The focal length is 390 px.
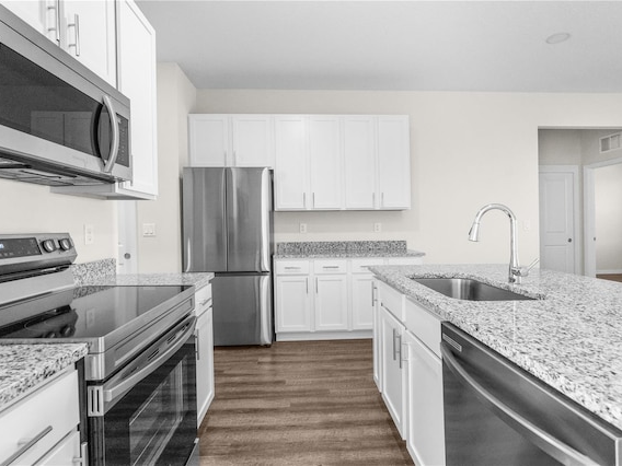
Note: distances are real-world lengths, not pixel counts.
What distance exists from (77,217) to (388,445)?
78.7 inches

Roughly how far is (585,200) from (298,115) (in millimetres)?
5084

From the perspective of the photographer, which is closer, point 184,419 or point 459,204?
point 184,419

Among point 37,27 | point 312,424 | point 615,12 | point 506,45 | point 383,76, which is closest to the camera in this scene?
point 37,27

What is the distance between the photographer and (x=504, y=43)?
346 centimetres

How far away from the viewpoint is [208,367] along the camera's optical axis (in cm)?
229

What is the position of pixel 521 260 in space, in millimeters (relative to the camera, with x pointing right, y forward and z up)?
(2558, 4640, -338)

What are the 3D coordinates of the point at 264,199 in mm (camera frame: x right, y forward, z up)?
(-456, 3823, 329)

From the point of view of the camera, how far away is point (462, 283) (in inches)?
82.4

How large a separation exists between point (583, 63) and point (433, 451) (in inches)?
167

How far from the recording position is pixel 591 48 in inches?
140

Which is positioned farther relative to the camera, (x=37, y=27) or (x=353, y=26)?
(x=353, y=26)

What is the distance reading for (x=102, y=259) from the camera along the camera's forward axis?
219 cm

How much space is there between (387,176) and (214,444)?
3102mm

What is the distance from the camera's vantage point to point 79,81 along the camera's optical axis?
4.56 feet

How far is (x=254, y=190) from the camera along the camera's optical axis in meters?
3.81

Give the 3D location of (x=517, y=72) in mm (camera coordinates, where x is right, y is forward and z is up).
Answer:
(2213, 4100, 1719)

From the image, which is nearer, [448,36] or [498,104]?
[448,36]

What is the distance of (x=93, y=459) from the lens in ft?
3.19

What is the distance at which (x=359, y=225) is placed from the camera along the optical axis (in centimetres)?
457

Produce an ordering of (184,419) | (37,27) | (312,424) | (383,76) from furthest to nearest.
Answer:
(383,76) > (312,424) > (184,419) > (37,27)

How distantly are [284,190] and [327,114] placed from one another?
105 cm

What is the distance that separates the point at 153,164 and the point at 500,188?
4.06 meters
